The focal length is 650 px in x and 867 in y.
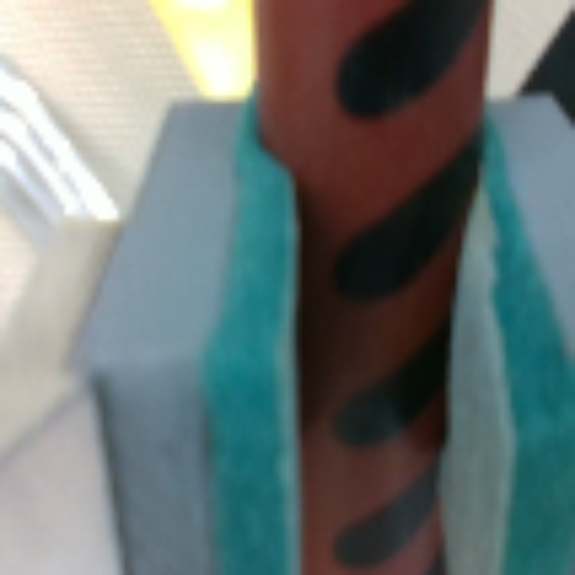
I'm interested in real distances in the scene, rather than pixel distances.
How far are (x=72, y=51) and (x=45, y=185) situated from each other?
0.033m

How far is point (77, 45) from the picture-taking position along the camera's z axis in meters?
0.199

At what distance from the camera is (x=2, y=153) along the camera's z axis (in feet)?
0.694

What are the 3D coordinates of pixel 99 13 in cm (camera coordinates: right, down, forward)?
(-5.5, -6.0, 19.6)

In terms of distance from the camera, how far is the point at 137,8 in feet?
0.636

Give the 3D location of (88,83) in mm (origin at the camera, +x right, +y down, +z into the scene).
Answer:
(-60, -46, 202)

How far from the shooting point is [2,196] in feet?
0.706

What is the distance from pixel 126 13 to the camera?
19.5 cm

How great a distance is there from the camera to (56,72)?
0.203m

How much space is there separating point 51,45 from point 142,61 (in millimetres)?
28

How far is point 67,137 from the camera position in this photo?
207 mm

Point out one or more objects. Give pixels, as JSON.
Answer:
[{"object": "brown sausage", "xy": [368, 282]}]

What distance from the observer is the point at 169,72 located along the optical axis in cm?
19.7
